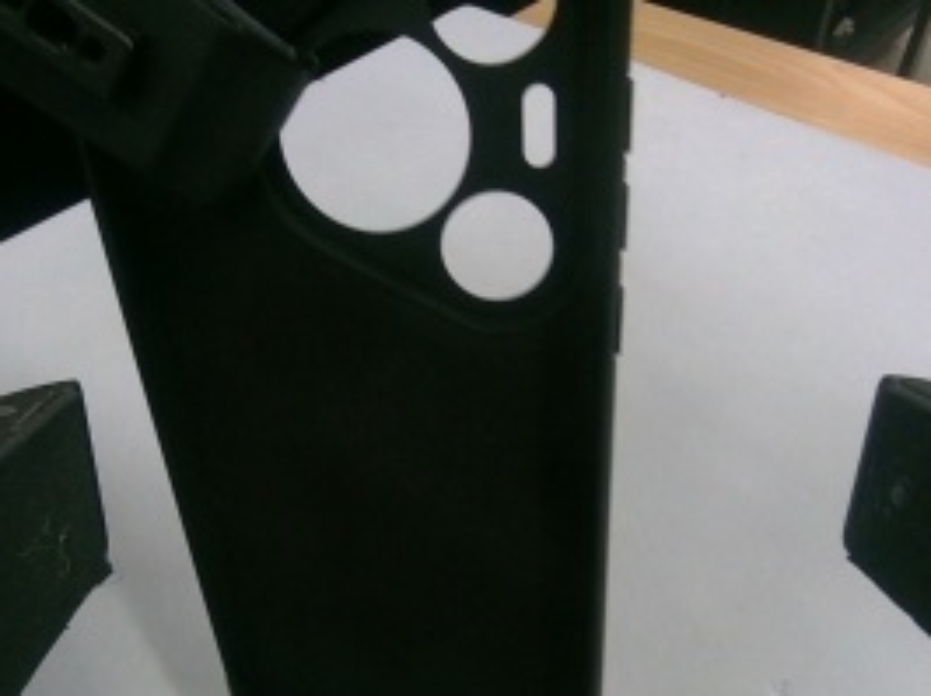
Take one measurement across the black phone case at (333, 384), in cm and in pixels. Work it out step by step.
Physical size ~ 7.5 cm
Endpoints: (145, 384), (610, 384)
Size in the image = 610 - 145 = 465 px
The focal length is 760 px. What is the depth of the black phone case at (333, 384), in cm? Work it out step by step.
Depth = focal length * physical size / size in the image = 760 * 7.5 / 465 = 12.3 cm
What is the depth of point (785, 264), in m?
0.315
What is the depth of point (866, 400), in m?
0.267
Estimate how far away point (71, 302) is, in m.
0.367
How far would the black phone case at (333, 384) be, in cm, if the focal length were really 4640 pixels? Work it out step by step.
Depth = focal length * physical size / size in the image = 4640 * 7.5 / 465 = 74.8 cm
